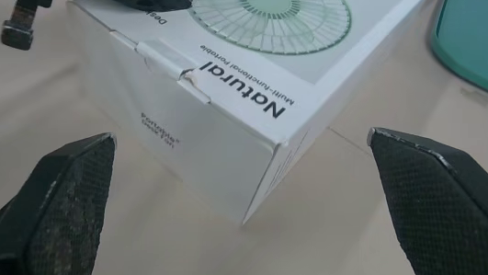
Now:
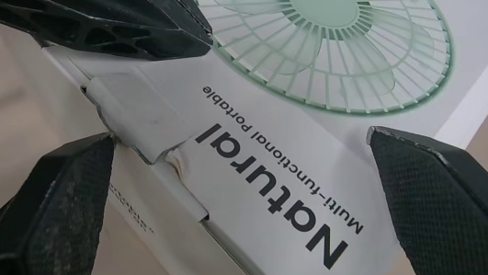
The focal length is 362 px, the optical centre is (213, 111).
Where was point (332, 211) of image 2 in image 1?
[277, 96]
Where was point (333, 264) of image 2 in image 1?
[277, 116]
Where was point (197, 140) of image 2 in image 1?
[200, 68]
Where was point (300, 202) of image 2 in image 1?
[259, 93]
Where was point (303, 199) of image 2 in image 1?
[261, 91]
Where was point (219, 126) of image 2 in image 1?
[211, 62]
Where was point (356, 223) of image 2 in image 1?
[290, 100]
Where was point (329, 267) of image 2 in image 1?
[275, 117]
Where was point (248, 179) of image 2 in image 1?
[230, 84]
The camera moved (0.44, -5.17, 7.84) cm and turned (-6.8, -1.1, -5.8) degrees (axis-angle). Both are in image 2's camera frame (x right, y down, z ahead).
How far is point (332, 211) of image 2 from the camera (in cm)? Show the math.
Match in image 1: (277, 96)
Lens distortion: small
Corrected for the turn = (277, 96) rotated by (6.8, 1.1, 5.8) degrees = (288, 60)
Shift in y = 60 − 211 = -151 px
Pixels from centre = 60 − 111 = -51 px
Depth = (focal length × move down − pixels from centre × move ahead) / shift = (362 × (-5.17) − (-51) × 7.84) / (-151) = (-1871.54 − (-399.84)) / (-151) = -1471.7 / (-151) = 9.7 cm
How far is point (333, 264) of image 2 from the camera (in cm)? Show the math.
Match in image 1: (277, 116)
Lens distortion: small
Corrected for the turn = (277, 116) rotated by (6.8, 1.1, 5.8) degrees = (286, 80)
Shift in y = 80 − 264 = -184 px
Pixels from centre = 80 − 111 = -31 px
Depth = (focal length × move down − pixels from centre × move ahead) / shift = (362 × (-5.17) − (-31) × 7.84) / (-184) = (-1871.54 − (-243.04)) / (-184) = -1628.5 / (-184) = 8.9 cm
